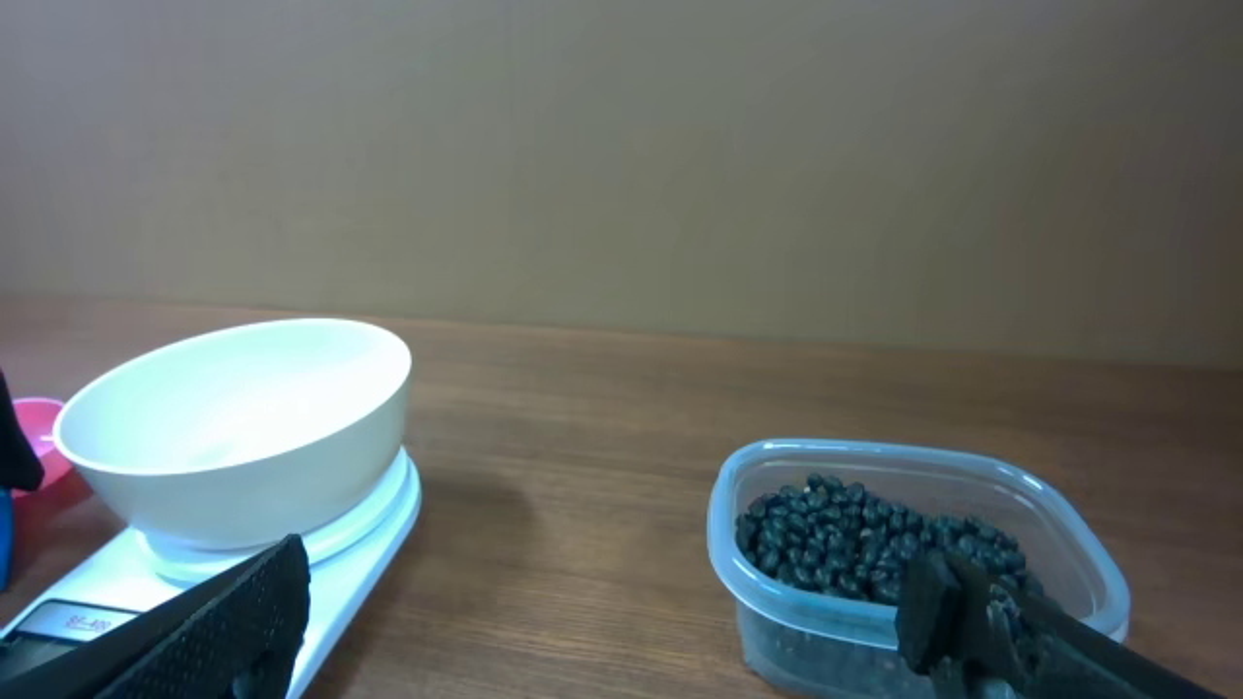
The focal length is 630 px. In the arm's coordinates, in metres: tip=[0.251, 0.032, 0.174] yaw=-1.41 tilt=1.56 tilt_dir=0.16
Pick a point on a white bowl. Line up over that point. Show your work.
White bowl: pixel (230, 437)
Where the gripper would land: below the image
Error right in the image ≈ -0.239 m
Error up in the image ≈ 0.255 m
Image right, in the arm's axes = (cos(yaw), sin(yaw)) = (cos(-1.41), sin(-1.41)) = (0.160, -0.987)
Image up, in the arm's axes = (-sin(yaw), cos(yaw)) = (0.987, 0.160)
Move = error right × image right + error up × image up = -0.239 × (0.160, -0.987) + 0.255 × (0.987, 0.160) = (0.213, 0.277) m
Target = tip + move = (0.251, 0.032) + (0.213, 0.277) = (0.464, 0.309) m
Distance to move = √(0.213² + 0.277²) = 0.349 m
Lined up to begin with (within 0.02 m)? 0.349 ≥ 0.02, so no
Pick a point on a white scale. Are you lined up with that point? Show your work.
White scale: pixel (140, 571)
Where the gripper would land: below the image
Error right in the image ≈ -0.242 m
Error up in the image ≈ 0.167 m
Image right, in the arm's axes = (cos(yaw), sin(yaw)) = (cos(-1.41), sin(-1.41)) = (0.160, -0.987)
Image up, in the arm's axes = (-sin(yaw), cos(yaw)) = (0.987, 0.160)
Move = error right × image right + error up × image up = -0.242 × (0.160, -0.987) + 0.167 × (0.987, 0.160) = (0.126, 0.266) m
Target = tip + move = (0.251, 0.032) + (0.126, 0.266) = (0.377, 0.298) m
Distance to move = √(0.126² + 0.266²) = 0.294 m
Lined up (within 0.02 m)? 0.294 ≥ 0.02, so no
